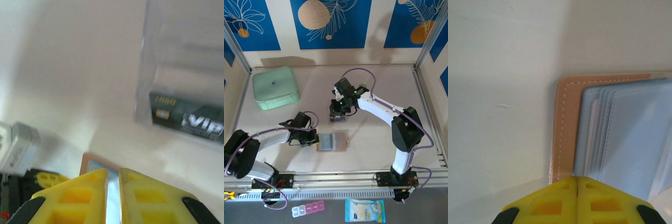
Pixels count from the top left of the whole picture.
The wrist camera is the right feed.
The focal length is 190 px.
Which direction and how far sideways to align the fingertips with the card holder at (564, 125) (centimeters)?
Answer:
0.6 cm to the left.
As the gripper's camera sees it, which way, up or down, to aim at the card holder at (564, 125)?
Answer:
Up.
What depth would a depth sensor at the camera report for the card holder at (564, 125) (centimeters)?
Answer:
8.4 cm.
